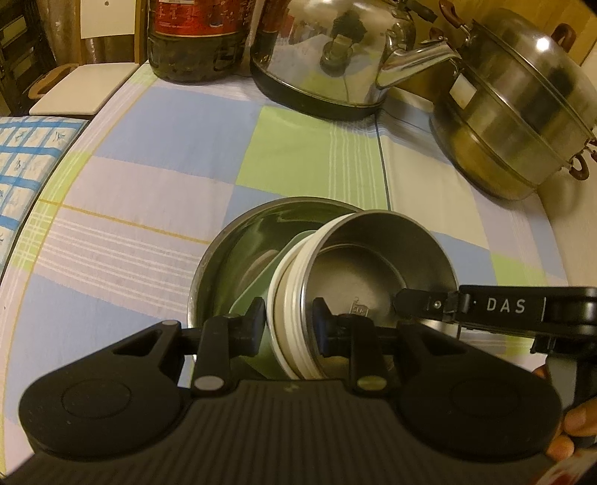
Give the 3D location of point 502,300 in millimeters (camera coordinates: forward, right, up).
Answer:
(97, 95, -29)

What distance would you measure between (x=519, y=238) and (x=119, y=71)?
1406mm

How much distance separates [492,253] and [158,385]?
41.4 cm

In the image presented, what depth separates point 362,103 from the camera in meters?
0.354

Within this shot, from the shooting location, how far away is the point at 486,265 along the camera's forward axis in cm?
30.7

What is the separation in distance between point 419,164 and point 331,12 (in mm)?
246

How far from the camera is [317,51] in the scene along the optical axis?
29.7cm

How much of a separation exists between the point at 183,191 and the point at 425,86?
520 millimetres

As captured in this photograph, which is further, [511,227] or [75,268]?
[511,227]

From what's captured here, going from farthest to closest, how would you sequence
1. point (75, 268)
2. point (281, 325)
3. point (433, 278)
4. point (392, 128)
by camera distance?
point (392, 128), point (75, 268), point (433, 278), point (281, 325)

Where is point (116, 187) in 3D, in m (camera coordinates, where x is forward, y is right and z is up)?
(0.241, -0.179, 0.051)

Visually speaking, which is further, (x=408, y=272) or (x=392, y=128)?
(x=392, y=128)

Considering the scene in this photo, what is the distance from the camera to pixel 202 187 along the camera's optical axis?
0.875 feet

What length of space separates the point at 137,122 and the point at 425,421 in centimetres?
37.6

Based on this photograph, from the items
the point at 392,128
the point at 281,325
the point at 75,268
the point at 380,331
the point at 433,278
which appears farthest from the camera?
the point at 392,128

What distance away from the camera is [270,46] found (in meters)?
0.311

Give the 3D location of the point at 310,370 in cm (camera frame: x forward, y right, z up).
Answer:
(11.8, 0.9, -6.2)

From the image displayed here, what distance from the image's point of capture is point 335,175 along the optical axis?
0.318 meters

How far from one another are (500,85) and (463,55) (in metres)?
0.083

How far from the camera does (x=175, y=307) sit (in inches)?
8.05

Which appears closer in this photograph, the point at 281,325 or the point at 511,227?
the point at 281,325

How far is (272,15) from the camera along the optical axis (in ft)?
0.905

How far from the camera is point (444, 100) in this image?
14.45 inches
